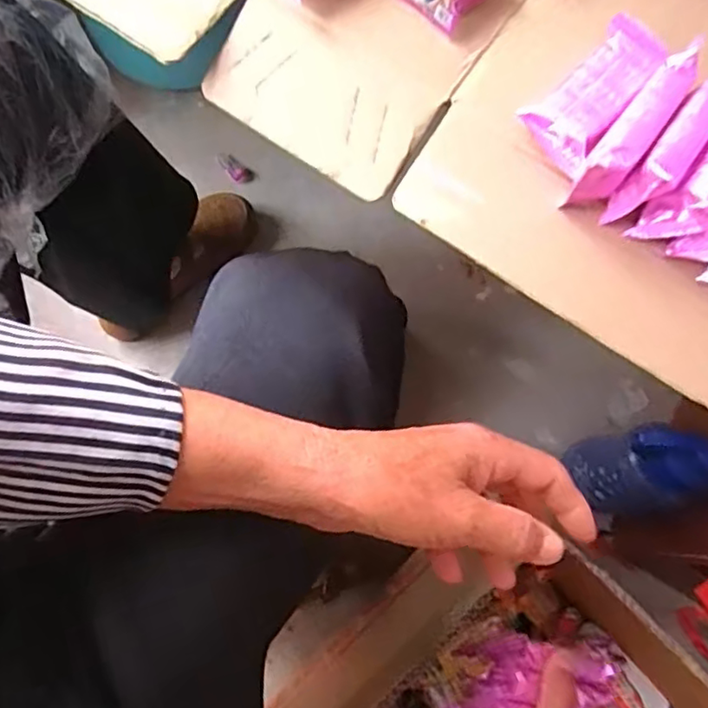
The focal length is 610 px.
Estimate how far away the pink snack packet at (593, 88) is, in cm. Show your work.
Edges: (655, 36), (541, 152)
Physical size ≈ 9.0 cm
Size in pixels = √((655 - 541)² + (152 - 36)²) = 163 px
Depth = focal length × physical size / size in pixels = 610 × 9.0 / 163 = 33.7 cm
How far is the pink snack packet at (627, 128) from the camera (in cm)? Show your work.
Edges: (698, 40), (566, 207)
Physical size ≈ 10.9 cm
Size in pixels = √((698 - 566)² + (207 - 40)²) = 213 px
Depth = focal length × physical size / size in pixels = 610 × 10.9 / 213 = 31.2 cm
